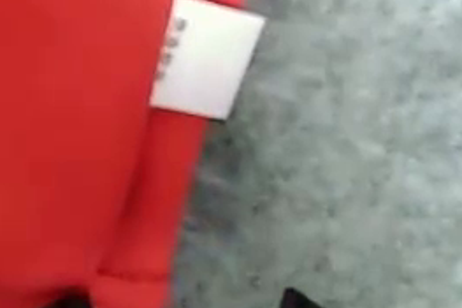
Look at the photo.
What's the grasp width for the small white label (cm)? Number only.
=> 1.2
